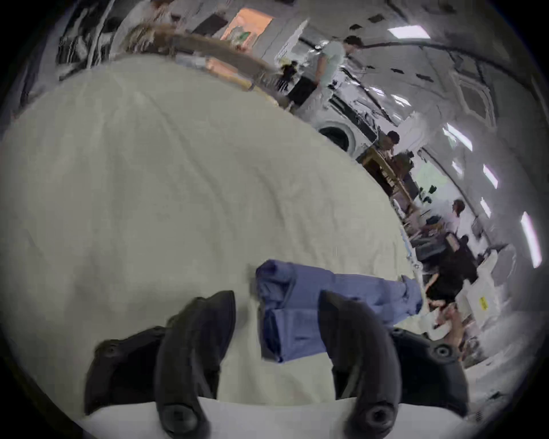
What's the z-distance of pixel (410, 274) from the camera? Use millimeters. 574 mm.
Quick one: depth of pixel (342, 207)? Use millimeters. 396 mm.
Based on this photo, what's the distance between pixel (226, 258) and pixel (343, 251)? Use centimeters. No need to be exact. 23 cm.
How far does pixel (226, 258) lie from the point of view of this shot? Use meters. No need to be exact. 0.16 m.
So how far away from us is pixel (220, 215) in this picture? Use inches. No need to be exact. 7 in.
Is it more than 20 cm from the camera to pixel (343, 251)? Yes.
